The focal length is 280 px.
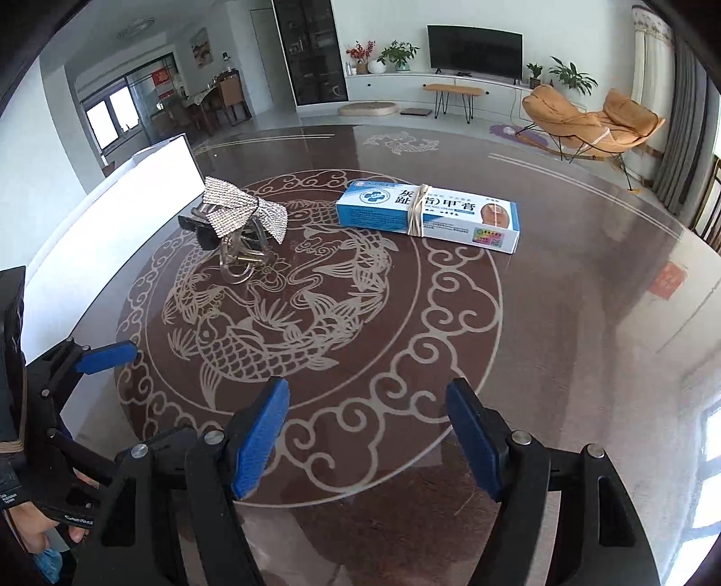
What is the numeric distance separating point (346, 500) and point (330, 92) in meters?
3.845

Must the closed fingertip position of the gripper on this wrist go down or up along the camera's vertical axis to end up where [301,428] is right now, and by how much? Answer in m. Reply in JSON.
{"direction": "down", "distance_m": 0.034}

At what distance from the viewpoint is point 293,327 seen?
0.187 meters

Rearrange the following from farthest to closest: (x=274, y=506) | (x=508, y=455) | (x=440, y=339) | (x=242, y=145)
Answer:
1. (x=242, y=145)
2. (x=440, y=339)
3. (x=274, y=506)
4. (x=508, y=455)

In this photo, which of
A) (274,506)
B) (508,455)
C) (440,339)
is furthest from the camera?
(440,339)

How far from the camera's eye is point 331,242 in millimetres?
237

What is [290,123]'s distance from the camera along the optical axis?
2.723 meters

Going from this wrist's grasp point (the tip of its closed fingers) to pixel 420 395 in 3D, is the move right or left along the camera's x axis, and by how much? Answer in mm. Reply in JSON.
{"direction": "right", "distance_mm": 31}

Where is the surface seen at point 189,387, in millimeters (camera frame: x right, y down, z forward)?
(-128, 59, 165)

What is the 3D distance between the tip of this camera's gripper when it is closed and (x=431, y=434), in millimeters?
49

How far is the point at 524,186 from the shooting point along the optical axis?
0.277 meters

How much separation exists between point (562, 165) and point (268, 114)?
15.152 feet

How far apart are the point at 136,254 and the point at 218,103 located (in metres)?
4.730

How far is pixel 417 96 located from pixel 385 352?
10.219 feet

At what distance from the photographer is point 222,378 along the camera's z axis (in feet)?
0.551

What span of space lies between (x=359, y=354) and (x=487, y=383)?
0.082m

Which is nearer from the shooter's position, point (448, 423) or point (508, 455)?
point (508, 455)

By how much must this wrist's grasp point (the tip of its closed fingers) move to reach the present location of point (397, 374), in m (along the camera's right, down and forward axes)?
(0.018, 0.003, 0.030)

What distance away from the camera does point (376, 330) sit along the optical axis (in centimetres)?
17.9

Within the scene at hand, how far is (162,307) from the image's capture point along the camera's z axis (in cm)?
21.9

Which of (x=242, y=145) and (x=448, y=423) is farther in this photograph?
(x=242, y=145)

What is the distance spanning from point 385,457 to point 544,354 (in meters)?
0.120

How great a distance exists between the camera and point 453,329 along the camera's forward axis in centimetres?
17.3

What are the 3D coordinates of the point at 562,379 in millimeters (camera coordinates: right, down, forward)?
(127, 47, 139)

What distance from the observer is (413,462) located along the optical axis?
0.128m

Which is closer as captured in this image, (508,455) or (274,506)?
(508,455)

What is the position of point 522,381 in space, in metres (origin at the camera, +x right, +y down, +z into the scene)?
(0.097, 0.046, 0.145)
